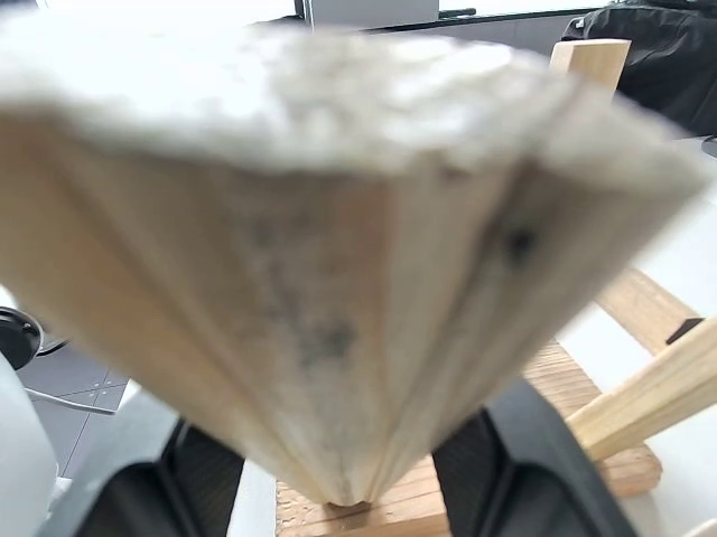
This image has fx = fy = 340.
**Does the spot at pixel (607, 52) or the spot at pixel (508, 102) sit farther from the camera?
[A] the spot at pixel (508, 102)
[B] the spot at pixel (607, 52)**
B

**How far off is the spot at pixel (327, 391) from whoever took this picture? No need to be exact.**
2 inches.

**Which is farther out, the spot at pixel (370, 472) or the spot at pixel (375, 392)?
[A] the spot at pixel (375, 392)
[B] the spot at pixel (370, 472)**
B

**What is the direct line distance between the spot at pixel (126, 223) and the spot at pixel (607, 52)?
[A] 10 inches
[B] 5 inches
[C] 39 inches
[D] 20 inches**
A

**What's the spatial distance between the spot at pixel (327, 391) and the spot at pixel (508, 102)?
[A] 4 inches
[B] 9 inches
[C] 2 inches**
C

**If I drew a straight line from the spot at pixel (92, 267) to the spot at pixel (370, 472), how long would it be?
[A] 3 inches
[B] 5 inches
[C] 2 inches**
A

